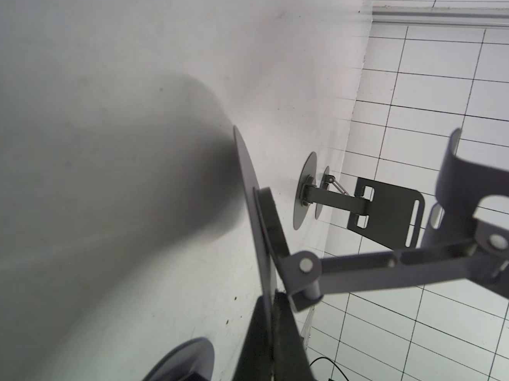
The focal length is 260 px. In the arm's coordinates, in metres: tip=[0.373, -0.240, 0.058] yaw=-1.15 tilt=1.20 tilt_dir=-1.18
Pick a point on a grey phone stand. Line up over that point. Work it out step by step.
Grey phone stand: at (360, 270)
Where the gripper would land: (179, 271)
Gap right in the picture: about 0.014 m
Gap up in the picture: about 0.014 m
Picture right, in the arm's axes = (cos(yaw), sin(yaw)) = (cos(-1.15), sin(-1.15)) = (0.408, -0.913)
Picture up, in the arm's axes = (-sin(yaw), cos(yaw)) = (0.913, 0.408)
Move = gap right * picture right + gap up * picture up = 0.014 * (0.408, -0.913) + 0.014 * (0.913, 0.408) = (0.018, -0.007) m
Goal = tip + move = (0.373, -0.240) + (0.018, -0.007) = (0.391, -0.247) m
Distance to move = sqrt(0.018^2 + (-0.007)^2) = 0.019 m
Lined up already (within 0.02 m)? 0.019 < 0.02, so yes
